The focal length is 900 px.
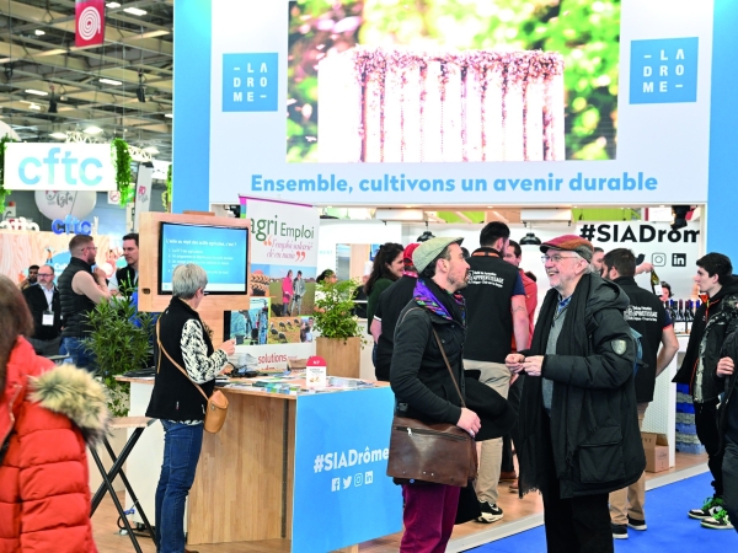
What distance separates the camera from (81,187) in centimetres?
1068

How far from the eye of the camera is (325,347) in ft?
20.0

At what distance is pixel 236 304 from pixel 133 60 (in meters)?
12.8

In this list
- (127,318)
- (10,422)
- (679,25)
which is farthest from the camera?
(679,25)

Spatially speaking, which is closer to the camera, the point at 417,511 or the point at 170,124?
the point at 417,511

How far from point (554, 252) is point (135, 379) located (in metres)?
2.39

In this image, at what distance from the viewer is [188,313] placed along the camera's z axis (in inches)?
153

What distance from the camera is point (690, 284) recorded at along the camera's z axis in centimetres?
988

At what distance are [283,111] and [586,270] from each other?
16.0 ft

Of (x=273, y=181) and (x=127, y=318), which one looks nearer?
(x=127, y=318)

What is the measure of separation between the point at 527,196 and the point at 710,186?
1416 millimetres

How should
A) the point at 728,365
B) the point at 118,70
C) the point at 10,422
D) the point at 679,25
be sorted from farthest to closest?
the point at 118,70
the point at 679,25
the point at 728,365
the point at 10,422

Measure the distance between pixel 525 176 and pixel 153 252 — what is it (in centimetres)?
361

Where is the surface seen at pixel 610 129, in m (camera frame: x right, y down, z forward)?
(1.91, -1.16, 7.12)

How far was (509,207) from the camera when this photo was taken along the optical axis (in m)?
7.47

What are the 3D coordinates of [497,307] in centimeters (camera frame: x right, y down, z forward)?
(72, 18, 507)

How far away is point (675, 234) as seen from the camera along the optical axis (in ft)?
32.4

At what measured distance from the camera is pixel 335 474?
13.7ft

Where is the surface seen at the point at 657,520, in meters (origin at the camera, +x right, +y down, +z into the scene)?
(1.72, 1.46, 5.37)

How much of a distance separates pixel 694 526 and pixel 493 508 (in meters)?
1.19

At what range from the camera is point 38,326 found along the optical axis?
28.5ft

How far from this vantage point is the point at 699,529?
5191 millimetres

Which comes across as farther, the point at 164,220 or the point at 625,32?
the point at 625,32
